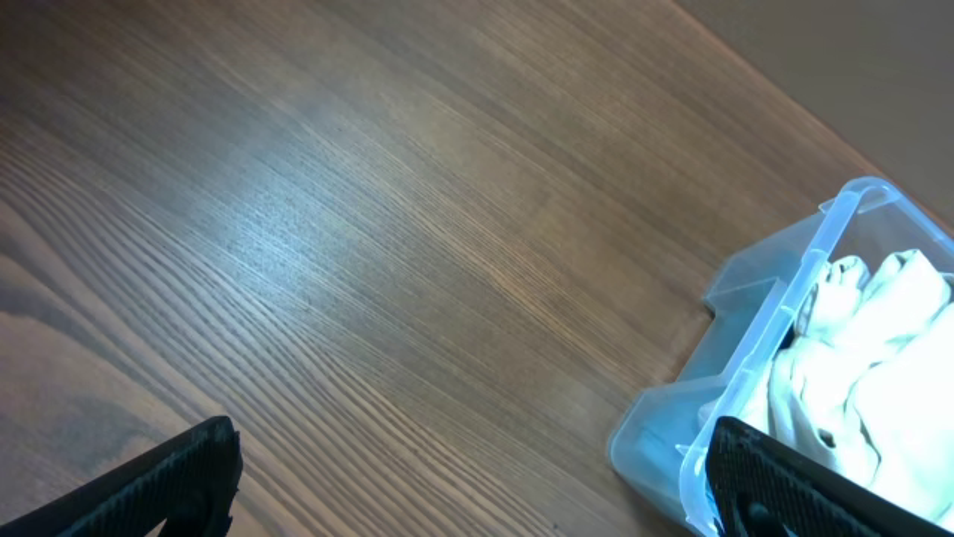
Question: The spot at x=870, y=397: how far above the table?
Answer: 138 mm

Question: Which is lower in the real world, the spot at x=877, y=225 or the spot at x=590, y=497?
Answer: the spot at x=590, y=497

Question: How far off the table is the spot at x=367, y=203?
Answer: 0 mm

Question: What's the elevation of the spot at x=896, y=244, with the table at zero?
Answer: 119 mm

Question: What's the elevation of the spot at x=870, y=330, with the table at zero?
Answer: 132 mm

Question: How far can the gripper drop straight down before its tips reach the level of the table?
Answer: 284 mm

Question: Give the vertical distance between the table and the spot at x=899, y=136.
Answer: 41 mm

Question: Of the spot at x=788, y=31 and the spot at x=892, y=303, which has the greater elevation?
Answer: the spot at x=892, y=303

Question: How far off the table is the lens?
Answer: 382 mm

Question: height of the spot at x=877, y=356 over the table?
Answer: 131 mm

